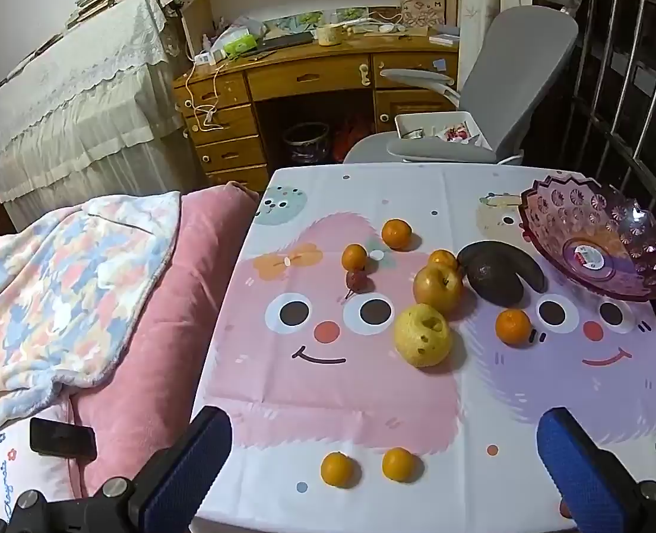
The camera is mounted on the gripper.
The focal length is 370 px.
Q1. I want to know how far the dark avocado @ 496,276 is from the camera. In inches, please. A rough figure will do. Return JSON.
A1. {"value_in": 17}

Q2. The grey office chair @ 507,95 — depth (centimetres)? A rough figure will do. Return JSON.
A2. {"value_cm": 74}

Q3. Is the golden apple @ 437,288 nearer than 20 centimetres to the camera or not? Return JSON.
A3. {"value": false}

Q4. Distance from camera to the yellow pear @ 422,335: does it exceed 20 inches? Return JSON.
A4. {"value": false}

